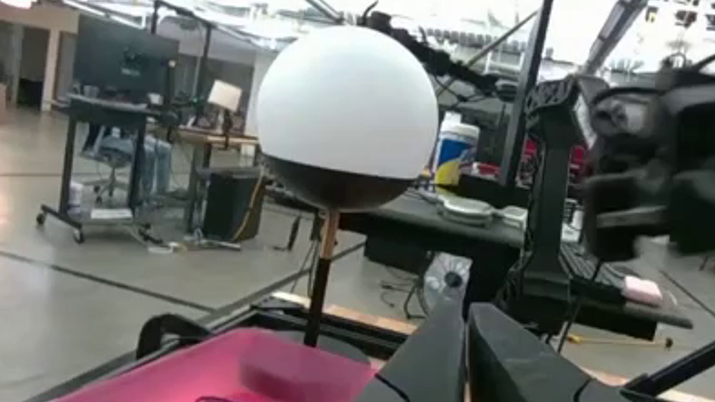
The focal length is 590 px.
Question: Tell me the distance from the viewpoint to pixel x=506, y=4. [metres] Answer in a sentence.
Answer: Along the camera's viewing axis, pixel x=506, y=4 is 4.72 metres out.

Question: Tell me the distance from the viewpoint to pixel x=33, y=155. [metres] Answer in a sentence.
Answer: Along the camera's viewing axis, pixel x=33, y=155 is 5.81 metres out.

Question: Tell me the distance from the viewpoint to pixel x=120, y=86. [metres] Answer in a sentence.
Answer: Along the camera's viewing axis, pixel x=120, y=86 is 4.51 metres out.

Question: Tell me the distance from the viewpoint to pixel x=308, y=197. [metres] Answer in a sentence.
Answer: Along the camera's viewing axis, pixel x=308, y=197 is 0.70 metres out.

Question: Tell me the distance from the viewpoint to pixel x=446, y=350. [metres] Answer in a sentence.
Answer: Along the camera's viewing axis, pixel x=446, y=350 is 0.08 metres out.

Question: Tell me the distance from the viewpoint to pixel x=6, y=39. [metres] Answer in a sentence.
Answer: Along the camera's viewing axis, pixel x=6, y=39 is 5.76 metres out.

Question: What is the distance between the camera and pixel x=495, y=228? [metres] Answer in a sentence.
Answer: From where the picture was taken, pixel x=495, y=228 is about 1.24 metres away.

